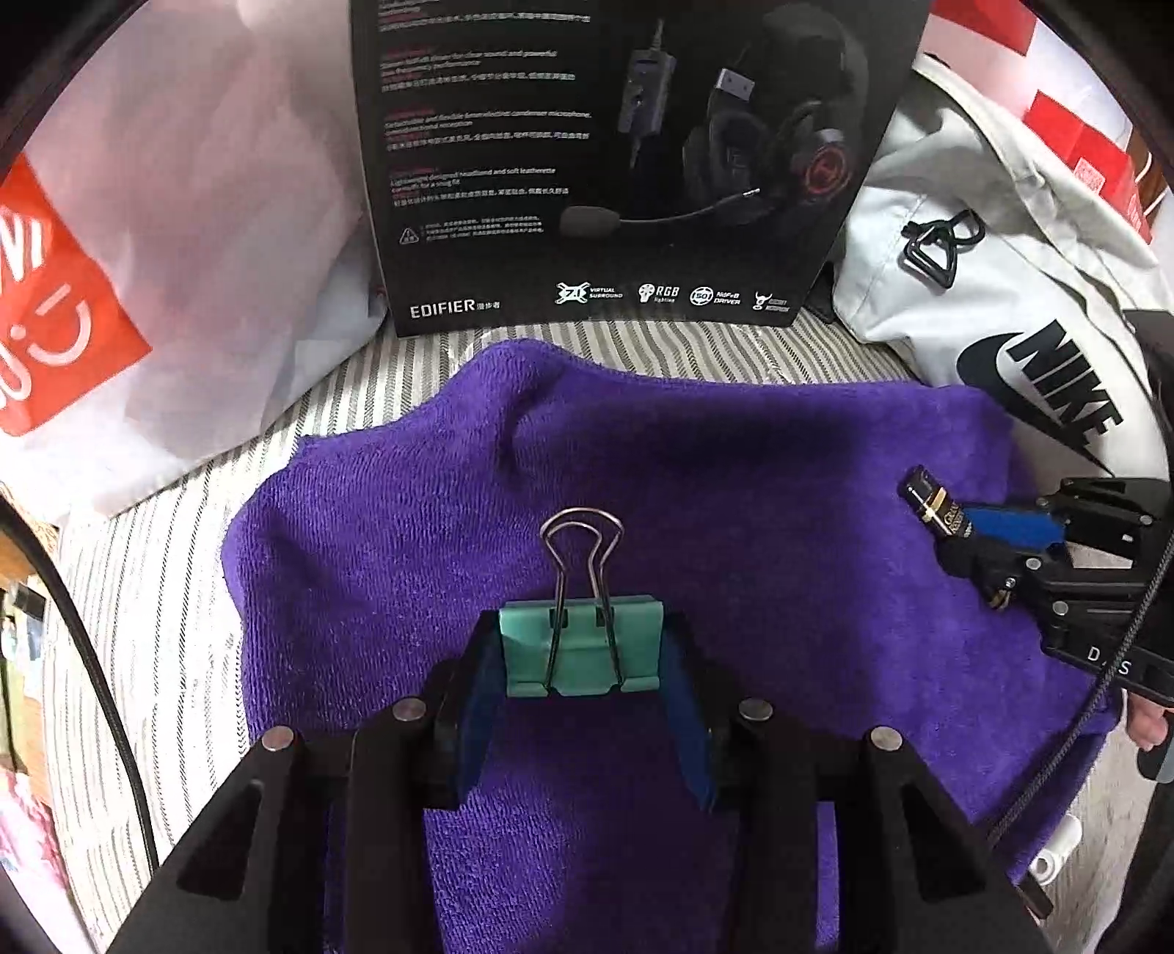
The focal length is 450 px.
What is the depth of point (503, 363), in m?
0.12
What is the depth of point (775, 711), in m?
0.07
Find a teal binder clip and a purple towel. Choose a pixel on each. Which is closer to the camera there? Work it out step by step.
Teal binder clip: at (572, 647), depth ≈ 11.2 cm
Purple towel: at (760, 508), depth ≈ 15.3 cm
Depths: 11.2 < 15.3
Closer to the camera: teal binder clip
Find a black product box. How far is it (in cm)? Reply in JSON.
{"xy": [560, 160], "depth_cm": 12.5}
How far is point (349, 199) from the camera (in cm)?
12.4
